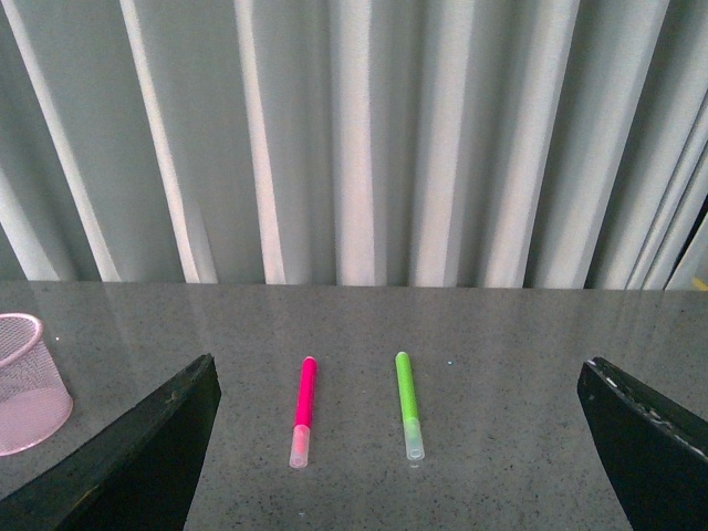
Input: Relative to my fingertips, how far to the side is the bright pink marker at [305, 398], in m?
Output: 0.058m left
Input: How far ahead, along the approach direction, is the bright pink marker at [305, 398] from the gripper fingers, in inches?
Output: About 9.7in
